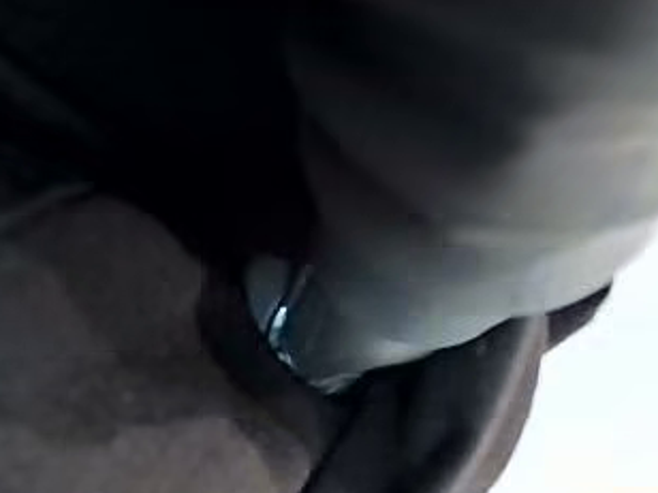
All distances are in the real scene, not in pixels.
- How far is point (210, 442) to point (639, 18)?
- I get 6.3 centimetres.
- How far is point (236, 395) to point (656, 163)?
- I get 5.4 centimetres.
- How far is point (633, 176) to point (507, 150)?
- I get 1.4 centimetres.
- In this picture, how far from the camera is point (547, 203)?
- I'd say 7.4 centimetres.
- I need to know: is point (507, 150) over 5 centimetres from the camera?
- yes
- For this image, determine the depth of point (639, 18).
- Close to 5.9 centimetres.
- depth of point (656, 163)
- Looks like 7.3 centimetres.
- Under 20 centimetres from the camera, point (236, 395)?
- yes
